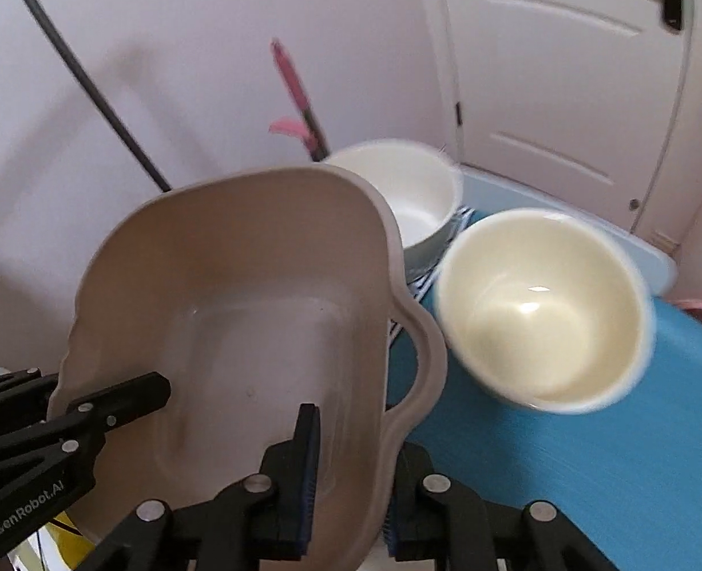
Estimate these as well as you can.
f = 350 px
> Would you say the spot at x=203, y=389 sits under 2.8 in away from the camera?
No
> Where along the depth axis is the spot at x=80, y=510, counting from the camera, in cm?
8.4 cm
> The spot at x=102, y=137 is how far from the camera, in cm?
43.8 cm
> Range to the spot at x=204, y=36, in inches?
19.2 in
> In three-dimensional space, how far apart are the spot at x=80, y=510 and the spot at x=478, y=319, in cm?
21.2 cm
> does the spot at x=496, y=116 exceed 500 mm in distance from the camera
Yes
